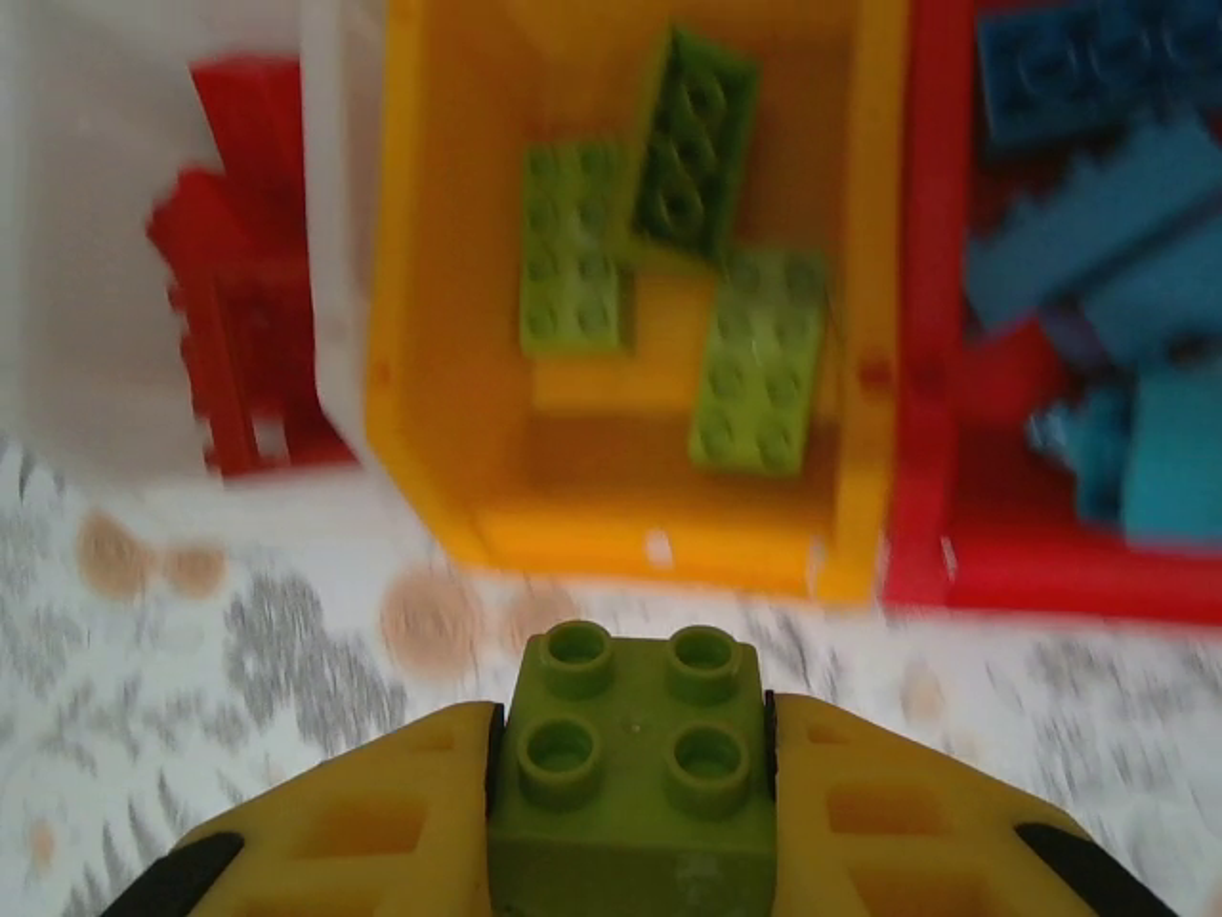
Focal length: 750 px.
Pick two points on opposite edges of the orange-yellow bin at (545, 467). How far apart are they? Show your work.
Physical size: about 11.8 cm
Edge pixels: (376, 284), (895, 301)
Size in the image = sqrt((895 - 376)^2 + (301 - 284)^2) = 519 px
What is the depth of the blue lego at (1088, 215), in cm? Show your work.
Physical size: about 2.5 cm
Edge pixels: (1065, 178), (1118, 264)
Size in the image = sqrt((1118 - 1065)^2 + (264 - 178)^2) = 101 px
Distance from the camera = focal length * physical size / size in the image = 750 * 2.5 / 101 = 18.6 cm
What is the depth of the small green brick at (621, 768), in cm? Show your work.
Physical size: about 2.7 cm
Edge pixels: (497, 768), (764, 768)
Size in the image = 764 - 497 = 267 px
Distance from the camera = focal length * physical size / size in the image = 750 * 2.7 / 267 = 7.6 cm
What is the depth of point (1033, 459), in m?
0.204
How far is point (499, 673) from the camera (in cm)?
25.5
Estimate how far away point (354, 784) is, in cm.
7.0
